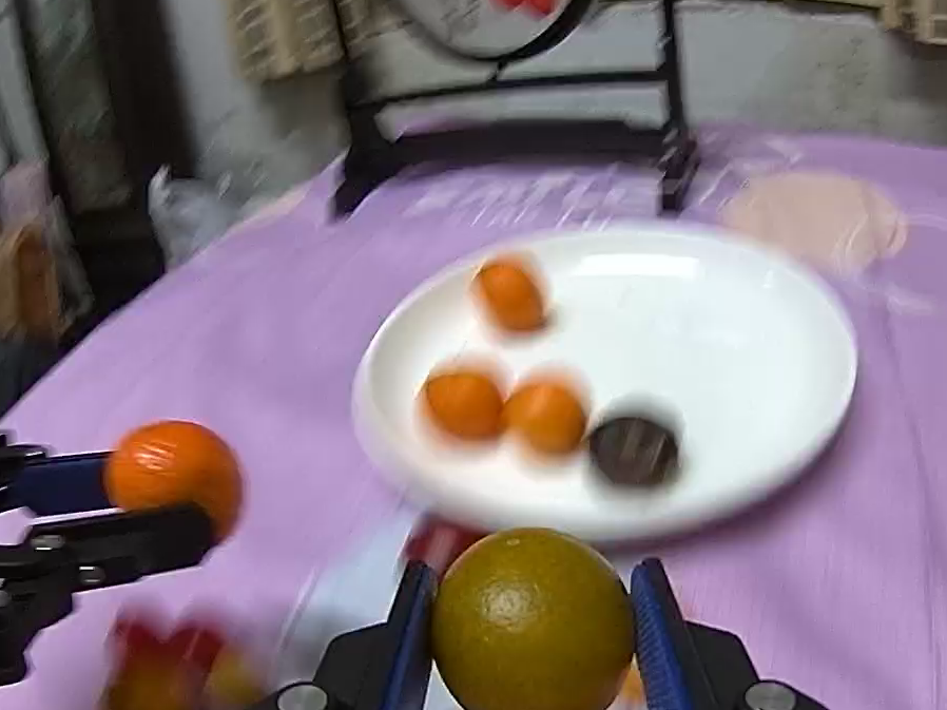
From the viewpoint of someone looking out from the camera, is the orange at (175, 460) on their right or left? Answer: Left.
Moving straight at a fixed speed, which of the orange at (175, 460) or the dark brown fruit at (638, 451) would take the camera more seconds to touch? Answer: The dark brown fruit.
In a horizontally flipped copy of this photo, which side would the orange at (175, 460) be on compared with the dark brown fruit at (638, 451), right or left? Answer: Right.
After a vertical flip (top swapped with bottom), which half of the image would the dark brown fruit at (638, 451) be in, right or left? Answer: Right.
If this were one lens of a stereo pair, which would show the smaller disparity between left and right images: the orange at (175, 460) or the dark brown fruit at (638, 451)? Answer: The dark brown fruit.
